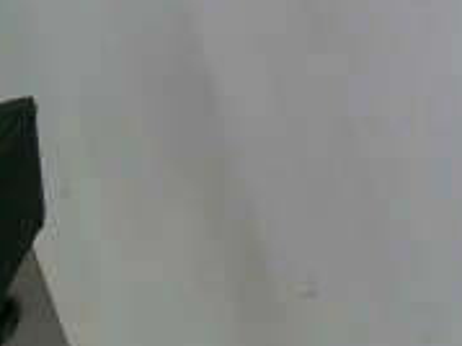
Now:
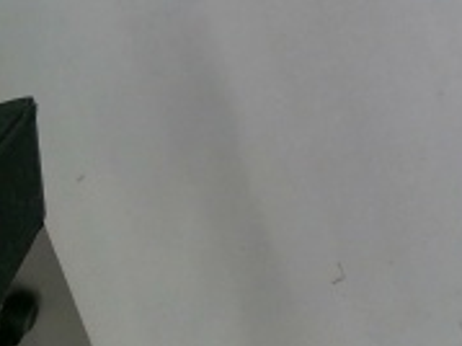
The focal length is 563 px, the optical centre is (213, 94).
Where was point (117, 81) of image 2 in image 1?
[103, 99]
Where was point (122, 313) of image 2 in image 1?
[102, 323]
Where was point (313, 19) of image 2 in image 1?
[292, 45]
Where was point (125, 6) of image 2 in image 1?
[113, 28]
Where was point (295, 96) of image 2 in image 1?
[273, 118]
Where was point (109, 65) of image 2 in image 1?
[96, 84]
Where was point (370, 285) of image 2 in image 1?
[340, 299]
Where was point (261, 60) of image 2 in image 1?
[242, 83]
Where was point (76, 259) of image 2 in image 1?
[59, 269]
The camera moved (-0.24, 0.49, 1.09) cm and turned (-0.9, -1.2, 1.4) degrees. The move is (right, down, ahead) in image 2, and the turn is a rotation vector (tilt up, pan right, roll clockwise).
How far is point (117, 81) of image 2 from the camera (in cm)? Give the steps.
Same point in image 1: (103, 99)
Lens distortion: small
Corrected for the turn = (103, 99) rotated by (0.9, 1.2, -1.4) degrees = (115, 93)
Shift in y = 93 - 81 = 12 px
Pixels from centre = 93 - 94 = -1 px
Depth = (focal length * move down - pixels from centre * move ahead) / shift = (563 * 0.49 - (-1) * 1.09) / 12 = (275.87 - (-1.09)) / 12 = 276.96 / 12 = 23.1 cm
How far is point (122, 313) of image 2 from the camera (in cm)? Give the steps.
Same point in image 1: (102, 323)
Lens distortion: small
Corrected for the turn = (102, 323) rotated by (0.9, 1.2, -1.4) degrees = (120, 314)
Shift in x = 120 - 122 = -2 px, too small to triangulate
Depth ≈ 21.9 cm
